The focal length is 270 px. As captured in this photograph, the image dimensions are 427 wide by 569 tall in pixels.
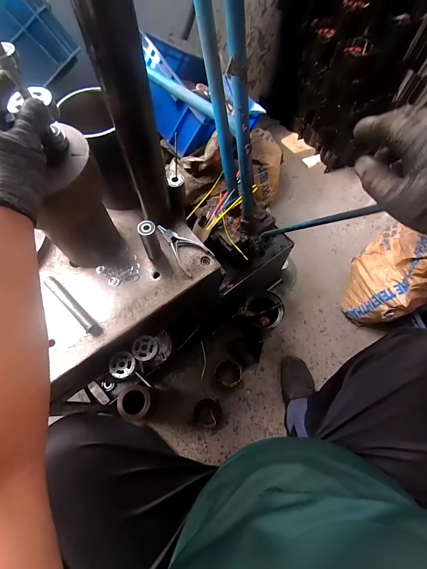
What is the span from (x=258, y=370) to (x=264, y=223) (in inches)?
19.03

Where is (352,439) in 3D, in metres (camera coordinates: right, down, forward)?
(0.269, 0.300, 0.526)

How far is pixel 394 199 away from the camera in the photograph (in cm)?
25.0

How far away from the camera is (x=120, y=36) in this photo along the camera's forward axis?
305 mm

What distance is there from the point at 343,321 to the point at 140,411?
73.8 centimetres

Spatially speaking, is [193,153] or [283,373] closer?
[193,153]

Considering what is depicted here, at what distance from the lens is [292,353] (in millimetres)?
928

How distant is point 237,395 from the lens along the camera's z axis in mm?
869

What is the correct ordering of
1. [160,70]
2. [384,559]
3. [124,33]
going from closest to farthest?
[384,559]
[124,33]
[160,70]

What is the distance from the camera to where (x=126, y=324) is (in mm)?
511

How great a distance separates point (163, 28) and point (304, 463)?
1230mm

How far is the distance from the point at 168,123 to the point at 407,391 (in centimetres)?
83.0

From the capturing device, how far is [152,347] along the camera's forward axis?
21.84 inches

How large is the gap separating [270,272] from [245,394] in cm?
44.2

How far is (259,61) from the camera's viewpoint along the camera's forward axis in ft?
3.994

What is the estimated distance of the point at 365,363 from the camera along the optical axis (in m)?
0.513

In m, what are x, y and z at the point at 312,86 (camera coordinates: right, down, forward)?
(0.431, -0.865, 1.187)

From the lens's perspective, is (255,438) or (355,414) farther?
(255,438)

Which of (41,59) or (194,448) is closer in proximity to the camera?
(41,59)

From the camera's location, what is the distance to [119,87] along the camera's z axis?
34.8 centimetres

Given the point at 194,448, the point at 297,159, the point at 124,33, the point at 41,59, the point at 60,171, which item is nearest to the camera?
the point at 124,33

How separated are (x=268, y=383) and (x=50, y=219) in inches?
30.28

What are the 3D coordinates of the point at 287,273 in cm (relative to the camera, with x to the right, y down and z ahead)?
(28.5, -4.4, 104.6)
